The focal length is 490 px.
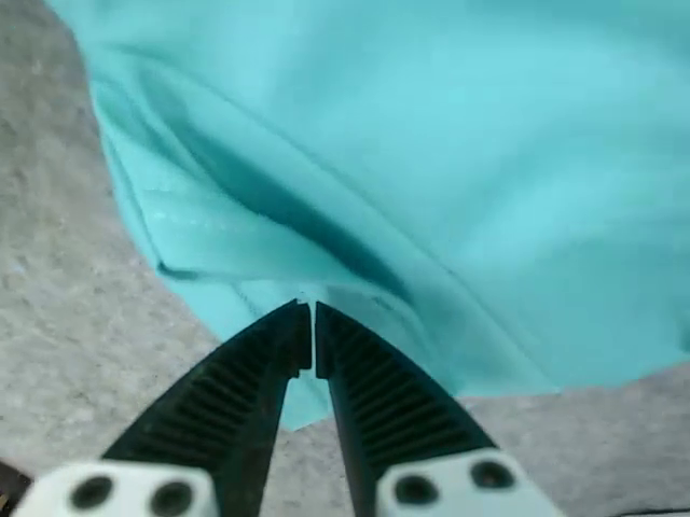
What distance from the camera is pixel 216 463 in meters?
0.081

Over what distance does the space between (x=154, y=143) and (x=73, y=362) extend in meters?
0.102

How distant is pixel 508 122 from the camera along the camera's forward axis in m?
0.107

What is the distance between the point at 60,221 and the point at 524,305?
5.22 inches

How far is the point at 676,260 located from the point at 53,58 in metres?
0.156

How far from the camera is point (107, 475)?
2.93 inches

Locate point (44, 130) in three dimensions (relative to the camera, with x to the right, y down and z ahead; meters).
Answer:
(-0.074, -0.031, 0.124)

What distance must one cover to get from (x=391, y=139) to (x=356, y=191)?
16 mm

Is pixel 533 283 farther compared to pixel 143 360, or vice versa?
pixel 143 360

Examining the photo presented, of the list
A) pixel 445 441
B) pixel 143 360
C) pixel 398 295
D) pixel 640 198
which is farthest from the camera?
pixel 143 360

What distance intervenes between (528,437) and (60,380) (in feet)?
0.567

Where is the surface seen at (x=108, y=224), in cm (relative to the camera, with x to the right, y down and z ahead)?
(-6.5, -0.8, 13.9)

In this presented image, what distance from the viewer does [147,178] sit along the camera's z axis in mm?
125

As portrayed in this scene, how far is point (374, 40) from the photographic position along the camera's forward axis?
10.1 cm

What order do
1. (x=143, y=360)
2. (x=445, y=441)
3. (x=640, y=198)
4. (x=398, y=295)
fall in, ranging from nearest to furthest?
(x=445, y=441), (x=640, y=198), (x=398, y=295), (x=143, y=360)

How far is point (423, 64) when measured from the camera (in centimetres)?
10.2

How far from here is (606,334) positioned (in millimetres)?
134

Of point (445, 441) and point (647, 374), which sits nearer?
point (445, 441)

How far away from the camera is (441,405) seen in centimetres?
9.4

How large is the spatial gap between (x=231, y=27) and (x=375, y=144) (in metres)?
0.040

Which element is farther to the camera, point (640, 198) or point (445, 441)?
point (640, 198)

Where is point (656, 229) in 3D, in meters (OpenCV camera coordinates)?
(0.075, -0.005, 0.116)

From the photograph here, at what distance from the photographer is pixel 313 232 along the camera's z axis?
0.430 ft
